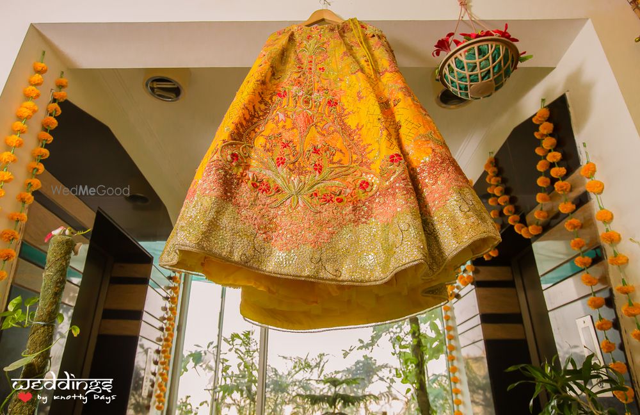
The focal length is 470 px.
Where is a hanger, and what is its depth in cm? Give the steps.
Position in the image: (322, 18)
Endpoints: (302, 23), (343, 18)
Span in the image = sqrt((343 - 302)^2 + (23 - 18)^2) = 41 px
Physical span ≈ 16.0 cm
Depth = focal length * physical span / span in the image = 470 * 16.0 / 41 = 183.4 cm
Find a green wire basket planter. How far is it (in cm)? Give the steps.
Position in the image: (479, 66)
Endpoints: (442, 83), (517, 49)
Span in the image = sqrt((517 - 442)^2 + (83 - 49)^2) = 82 px
Physical span ≈ 28.7 cm
Depth = focal length * physical span / span in the image = 470 * 28.7 / 82 = 164.5 cm
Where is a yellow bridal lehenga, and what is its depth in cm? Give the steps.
Position in the image: (329, 191)
Endpoints: (306, 27), (347, 324)
Span in the image = sqrt((347 - 306)^2 + (324 - 27)^2) = 300 px
Physical span ≈ 83.8 cm
Depth = focal length * physical span / span in the image = 470 * 83.8 / 300 = 131.3 cm
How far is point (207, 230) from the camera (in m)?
1.17
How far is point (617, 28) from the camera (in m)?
1.93
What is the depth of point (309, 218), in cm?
127.2
